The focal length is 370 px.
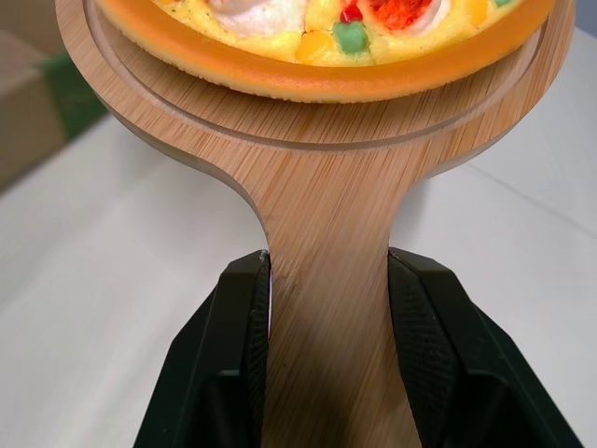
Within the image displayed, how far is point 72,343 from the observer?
0.587ft

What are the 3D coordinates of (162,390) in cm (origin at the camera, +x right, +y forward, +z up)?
(-2.2, 5.9, -2.7)

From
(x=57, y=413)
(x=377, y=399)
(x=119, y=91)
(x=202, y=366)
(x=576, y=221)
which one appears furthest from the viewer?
(x=576, y=221)

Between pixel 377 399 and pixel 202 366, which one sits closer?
pixel 202 366

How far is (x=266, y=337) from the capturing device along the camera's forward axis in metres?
0.08

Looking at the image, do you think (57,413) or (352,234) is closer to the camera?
(352,234)

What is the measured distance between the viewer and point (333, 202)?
10.5 cm

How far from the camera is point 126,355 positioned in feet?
0.60

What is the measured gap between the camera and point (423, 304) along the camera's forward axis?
7.1cm

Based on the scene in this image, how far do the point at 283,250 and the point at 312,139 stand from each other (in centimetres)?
3.6

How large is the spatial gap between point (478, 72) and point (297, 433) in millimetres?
120

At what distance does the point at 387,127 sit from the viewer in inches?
4.38

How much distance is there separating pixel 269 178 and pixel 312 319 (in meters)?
0.04

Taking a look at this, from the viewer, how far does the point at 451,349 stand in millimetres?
61

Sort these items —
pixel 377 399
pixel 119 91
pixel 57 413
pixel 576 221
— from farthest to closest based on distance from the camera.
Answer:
pixel 576 221, pixel 57 413, pixel 119 91, pixel 377 399

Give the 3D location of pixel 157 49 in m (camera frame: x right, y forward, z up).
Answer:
(-0.039, 0.099, 0.048)

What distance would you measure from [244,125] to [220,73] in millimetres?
18

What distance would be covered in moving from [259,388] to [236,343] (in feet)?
0.04

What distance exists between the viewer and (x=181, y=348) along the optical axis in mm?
64

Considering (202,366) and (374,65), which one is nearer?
(202,366)

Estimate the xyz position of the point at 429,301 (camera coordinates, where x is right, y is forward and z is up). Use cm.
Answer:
(2.5, 7.0, -1.5)

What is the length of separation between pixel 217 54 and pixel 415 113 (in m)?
0.06

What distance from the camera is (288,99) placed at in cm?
9.8
